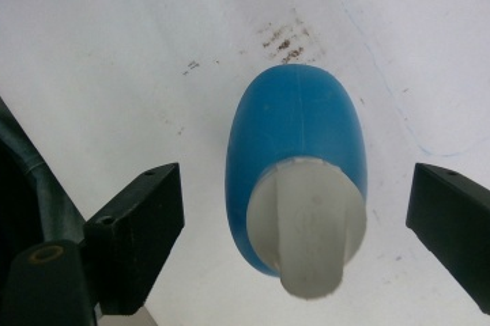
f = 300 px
To fit around the white cap @ 306,208, the fingers should spread 3 cm.
Relative to the camera, the white cap @ 306,208 sits at a depth of 7 cm.
